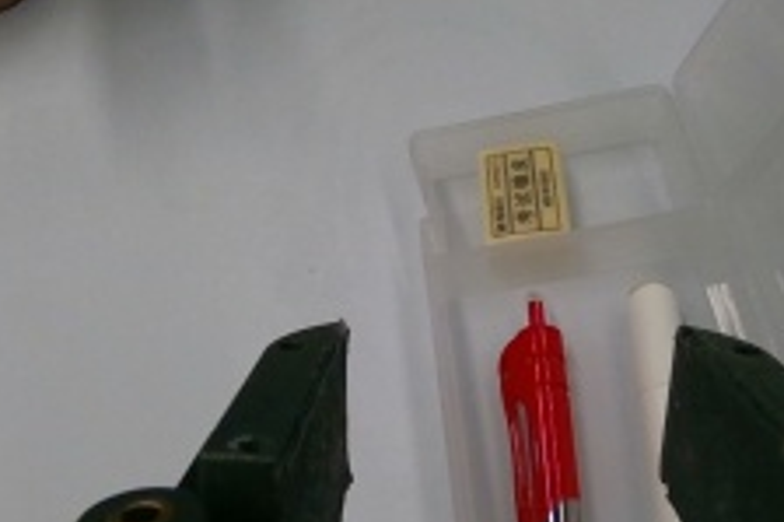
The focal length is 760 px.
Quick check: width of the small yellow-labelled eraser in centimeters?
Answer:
Approximately 2.1 centimetres
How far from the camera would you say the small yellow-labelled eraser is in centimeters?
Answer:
Approximately 20.2 centimetres
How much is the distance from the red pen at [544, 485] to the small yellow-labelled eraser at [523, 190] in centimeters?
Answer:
Approximately 7.9 centimetres
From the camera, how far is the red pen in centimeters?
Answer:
Approximately 16.6 centimetres
